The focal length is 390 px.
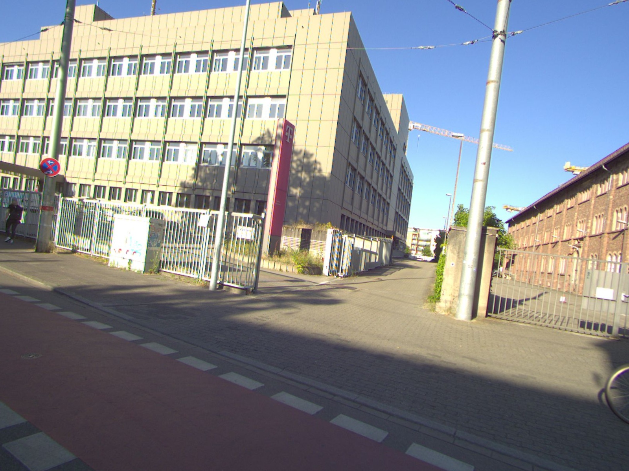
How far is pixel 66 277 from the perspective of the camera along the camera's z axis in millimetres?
8933

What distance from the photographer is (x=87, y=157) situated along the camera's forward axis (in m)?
45.5

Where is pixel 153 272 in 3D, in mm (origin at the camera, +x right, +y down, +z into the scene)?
(-4594, 1004, 10895)

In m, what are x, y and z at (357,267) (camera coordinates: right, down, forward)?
(2.22, 1.58, 20.14)

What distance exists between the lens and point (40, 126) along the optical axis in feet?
157

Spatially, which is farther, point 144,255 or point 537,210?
point 537,210

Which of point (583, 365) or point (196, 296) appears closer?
point (583, 365)

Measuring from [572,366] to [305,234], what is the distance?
14145 millimetres

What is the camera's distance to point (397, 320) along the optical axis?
359 inches

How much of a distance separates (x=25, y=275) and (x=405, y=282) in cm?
1496

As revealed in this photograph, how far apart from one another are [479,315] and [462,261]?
4.82 feet

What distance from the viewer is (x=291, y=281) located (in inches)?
535

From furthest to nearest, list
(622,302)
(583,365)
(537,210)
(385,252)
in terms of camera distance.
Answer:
(537,210), (385,252), (622,302), (583,365)

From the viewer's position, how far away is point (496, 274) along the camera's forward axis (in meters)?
11.5

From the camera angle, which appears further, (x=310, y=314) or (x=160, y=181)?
(x=160, y=181)

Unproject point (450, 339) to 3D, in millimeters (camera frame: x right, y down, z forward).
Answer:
(2687, 1982, 7703)

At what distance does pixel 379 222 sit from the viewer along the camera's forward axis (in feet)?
206

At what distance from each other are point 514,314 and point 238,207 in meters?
30.1

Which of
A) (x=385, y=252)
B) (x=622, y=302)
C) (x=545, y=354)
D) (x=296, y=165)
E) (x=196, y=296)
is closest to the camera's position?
(x=545, y=354)

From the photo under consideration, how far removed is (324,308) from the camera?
9482 millimetres

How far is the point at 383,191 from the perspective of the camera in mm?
62938

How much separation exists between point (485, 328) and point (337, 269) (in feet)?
28.0

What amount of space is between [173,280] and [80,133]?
145 ft
